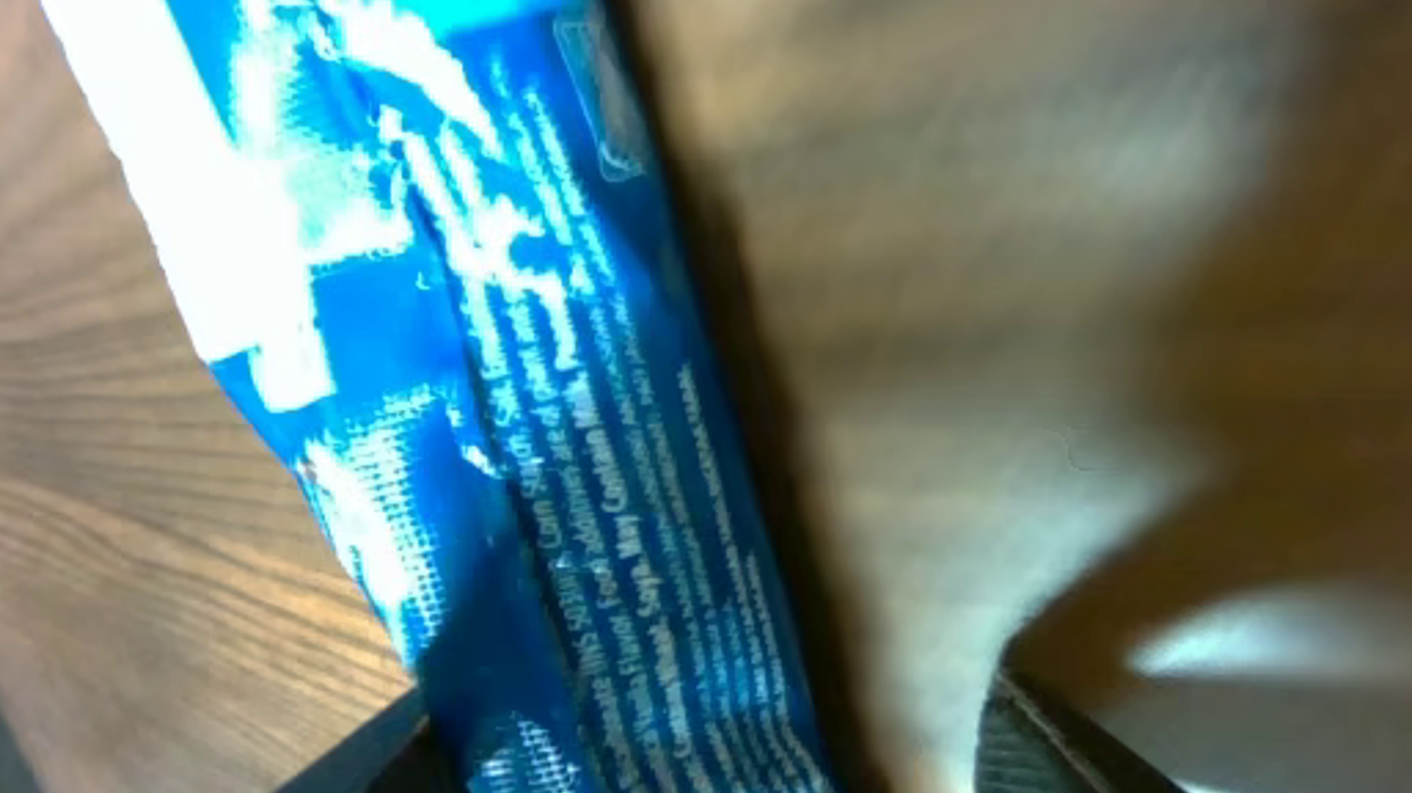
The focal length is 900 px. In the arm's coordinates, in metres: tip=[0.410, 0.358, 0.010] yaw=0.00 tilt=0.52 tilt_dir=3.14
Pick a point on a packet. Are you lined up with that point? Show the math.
Packet: pixel (342, 56)
Going straight down, the gripper lands at: (727, 715)
Gap right in the picture ≈ -0.028 m
Gap up in the picture ≈ 0.066 m
Picture right, in the arm's axes = (cos(yaw), sin(yaw)) = (cos(0.00), sin(0.00)) = (1.000, 0.000)
Picture up, in the arm's axes = (-sin(yaw), cos(yaw)) = (0.000, 1.000)
Move = gap right × picture right + gap up × picture up = -0.028 × (1.000, 0.000) + 0.066 × (0.000, 1.000) = (-0.028, 0.066) m
Goal = tip + move = (0.410, 0.358) + (-0.028, 0.066) = (0.382, 0.424) m
Length of the move = √((-0.028)² + 0.066²) = 0.072 m
Lined up (within 0.02 m)? 0.072 ≥ 0.02, so no
